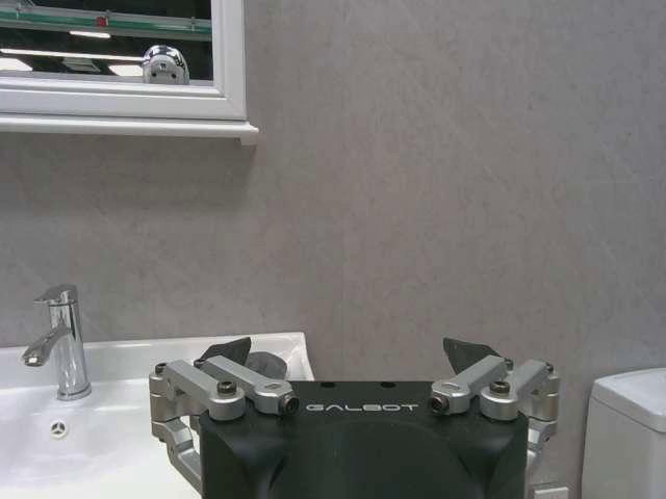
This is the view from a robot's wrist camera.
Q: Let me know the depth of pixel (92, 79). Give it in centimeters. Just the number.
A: 61.2
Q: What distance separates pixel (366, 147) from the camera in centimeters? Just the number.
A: 80.5
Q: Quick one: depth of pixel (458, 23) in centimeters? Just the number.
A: 80.7
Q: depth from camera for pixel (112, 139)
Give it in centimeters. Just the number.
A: 71.4
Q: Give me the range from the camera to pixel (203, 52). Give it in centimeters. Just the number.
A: 63.5
